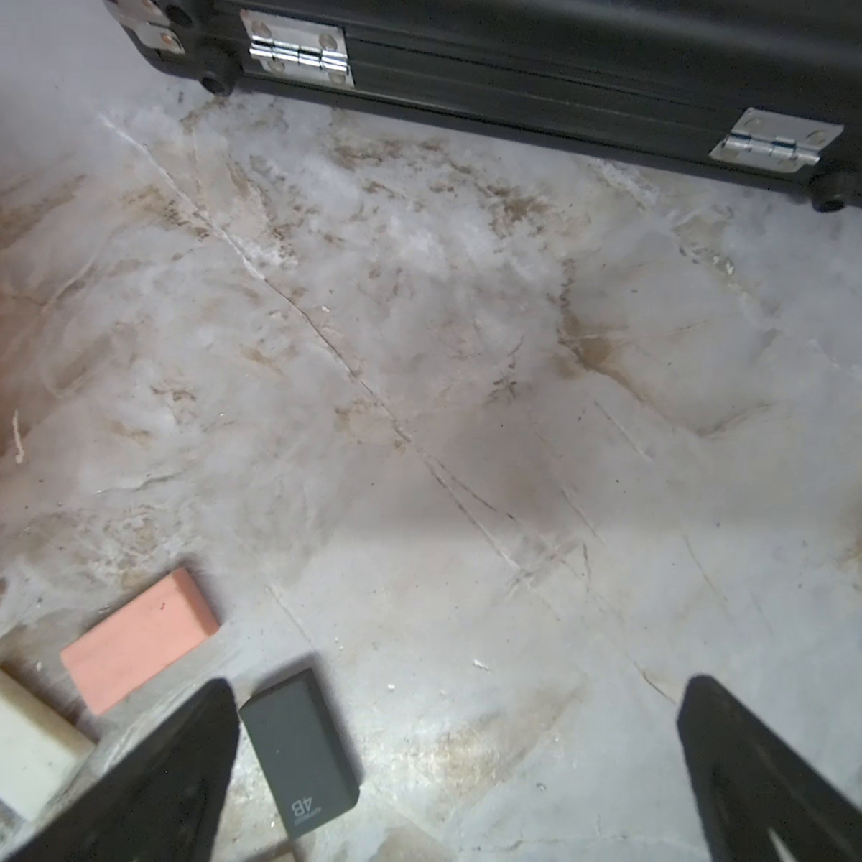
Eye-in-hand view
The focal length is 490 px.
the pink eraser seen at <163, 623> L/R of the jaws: left
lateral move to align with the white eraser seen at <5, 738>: 152 mm to the left
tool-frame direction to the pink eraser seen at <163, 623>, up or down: down
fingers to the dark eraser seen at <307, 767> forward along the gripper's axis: 36 mm
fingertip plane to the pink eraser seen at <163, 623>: 57 mm
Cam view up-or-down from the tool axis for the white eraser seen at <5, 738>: down
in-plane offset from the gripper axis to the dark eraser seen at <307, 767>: 53 mm to the left and 80 mm down
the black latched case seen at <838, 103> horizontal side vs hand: right
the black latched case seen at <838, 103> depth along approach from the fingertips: 110 mm
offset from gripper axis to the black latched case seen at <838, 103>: 112 mm to the right and 105 mm up
